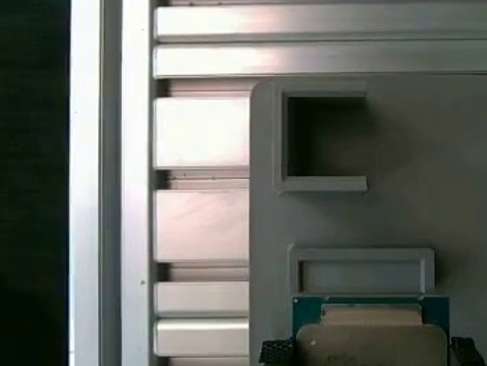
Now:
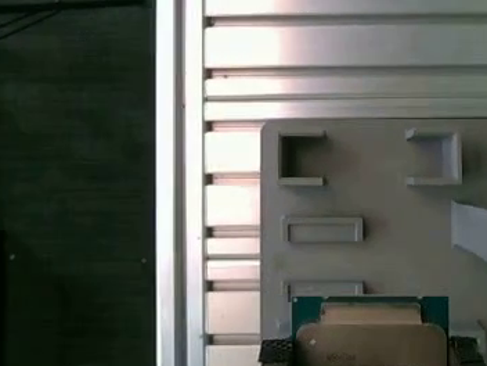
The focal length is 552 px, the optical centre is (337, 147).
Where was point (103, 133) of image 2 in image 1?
hidden
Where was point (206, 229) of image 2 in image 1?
[157, 267]
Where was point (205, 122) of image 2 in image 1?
[155, 81]
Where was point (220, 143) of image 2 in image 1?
[181, 116]
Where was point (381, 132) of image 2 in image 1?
[461, 97]
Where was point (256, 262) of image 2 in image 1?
[244, 325]
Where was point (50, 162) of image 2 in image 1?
[13, 160]
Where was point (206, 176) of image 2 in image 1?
[157, 175]
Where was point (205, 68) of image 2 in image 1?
out of view
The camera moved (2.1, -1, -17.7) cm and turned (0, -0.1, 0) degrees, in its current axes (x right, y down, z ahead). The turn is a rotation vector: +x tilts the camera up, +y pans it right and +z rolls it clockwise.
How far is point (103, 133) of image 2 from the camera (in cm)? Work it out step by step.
Same point in image 1: hidden, so can't triangulate
Depth ≈ 126.2 cm
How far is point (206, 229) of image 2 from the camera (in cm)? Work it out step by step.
Same point in image 1: (157, 267)
Lens distortion: small
Corrected for the turn = (157, 267) rotated by (0, 0.1, 0) degrees = (158, 267)
Parallax in x = 158 - 206 = -48 px
Pixels from centre = 158 - 337 = -179 px
Depth = (focal length * move right - pixels from centre * move ahead) / parallax = (552 * 2.1 - (-179) * (-17.7)) / (-48) = (1159.2 - 3168.3) / (-48) = -2009.1 / (-48) = 41.9 cm
